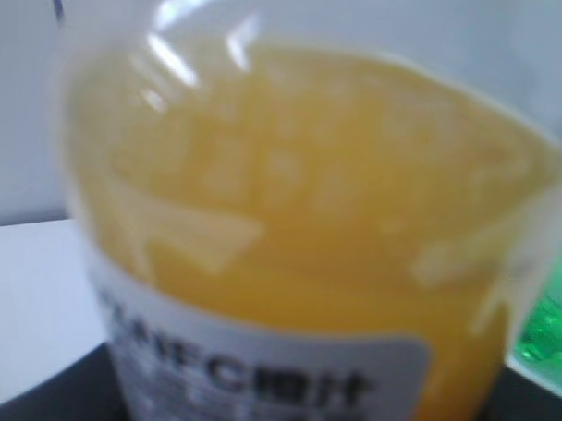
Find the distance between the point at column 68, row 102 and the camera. 238 millimetres
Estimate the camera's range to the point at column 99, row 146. 237 millimetres
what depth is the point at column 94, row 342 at 178 millimetres
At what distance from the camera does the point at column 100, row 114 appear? 242 millimetres
